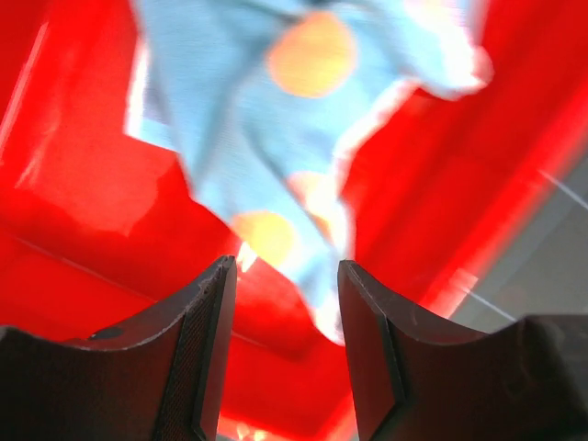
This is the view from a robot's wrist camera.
| the towel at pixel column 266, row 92 distance (gripper tips) | 0.107 meters. |
